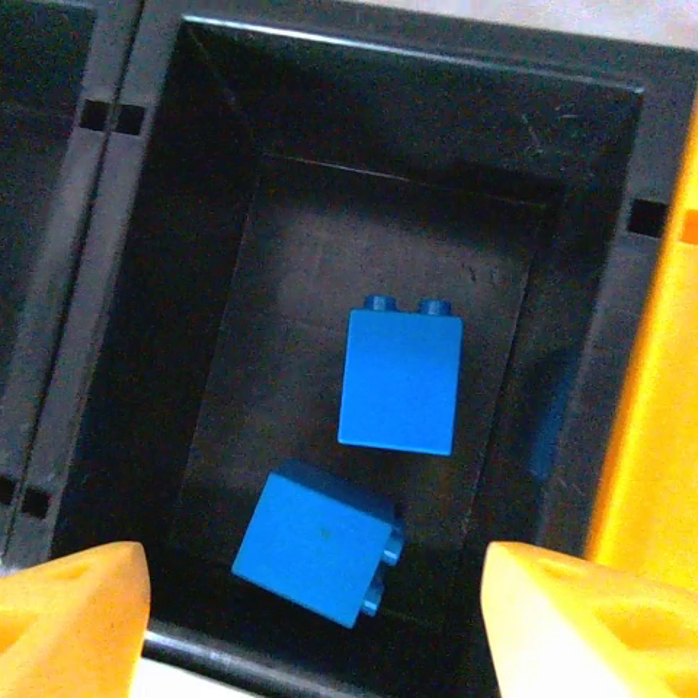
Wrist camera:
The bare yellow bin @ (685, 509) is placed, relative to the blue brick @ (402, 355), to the right in this shot.
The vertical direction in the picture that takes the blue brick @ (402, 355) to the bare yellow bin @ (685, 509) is down.
